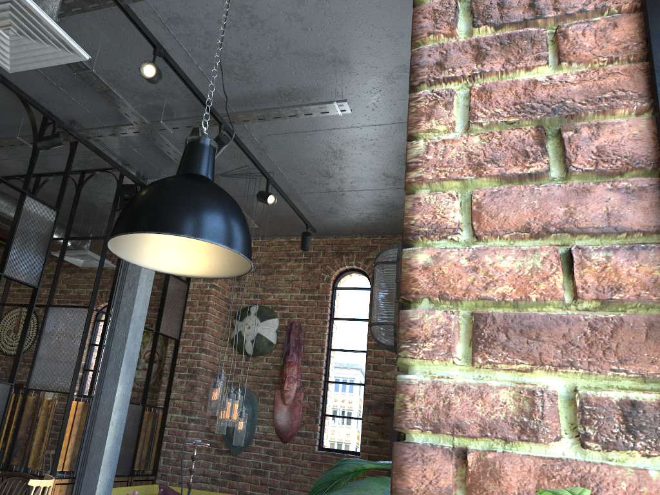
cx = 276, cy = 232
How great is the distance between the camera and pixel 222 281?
600cm

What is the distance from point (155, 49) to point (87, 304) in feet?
14.7

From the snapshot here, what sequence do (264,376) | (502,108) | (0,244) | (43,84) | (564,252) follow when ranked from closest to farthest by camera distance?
1. (564,252)
2. (502,108)
3. (43,84)
4. (264,376)
5. (0,244)

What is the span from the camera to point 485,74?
65 cm

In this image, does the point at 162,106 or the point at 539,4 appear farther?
the point at 162,106

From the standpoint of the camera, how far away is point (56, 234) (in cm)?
582

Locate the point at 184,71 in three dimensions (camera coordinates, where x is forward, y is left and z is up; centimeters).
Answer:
(348, 56, 99)

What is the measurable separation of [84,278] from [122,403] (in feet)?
9.14

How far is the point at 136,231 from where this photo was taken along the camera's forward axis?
72.2 inches

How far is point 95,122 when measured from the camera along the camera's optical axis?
166 inches

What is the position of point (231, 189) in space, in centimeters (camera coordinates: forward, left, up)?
(509, 40, 39)

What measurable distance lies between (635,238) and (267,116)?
316 centimetres

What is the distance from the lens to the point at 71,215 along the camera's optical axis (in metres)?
4.94

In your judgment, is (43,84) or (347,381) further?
(347,381)

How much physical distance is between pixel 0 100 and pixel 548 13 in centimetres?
418

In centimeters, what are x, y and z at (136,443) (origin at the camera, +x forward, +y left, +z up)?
(505, 123, -188)

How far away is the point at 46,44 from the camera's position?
2.65m

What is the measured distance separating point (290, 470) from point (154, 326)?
213 centimetres

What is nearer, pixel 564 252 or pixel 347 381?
pixel 564 252

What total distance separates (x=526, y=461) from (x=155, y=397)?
5904 mm

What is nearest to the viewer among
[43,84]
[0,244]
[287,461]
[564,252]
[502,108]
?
[564,252]

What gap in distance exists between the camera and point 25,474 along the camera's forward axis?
11.2 feet

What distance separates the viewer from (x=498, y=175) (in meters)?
0.60
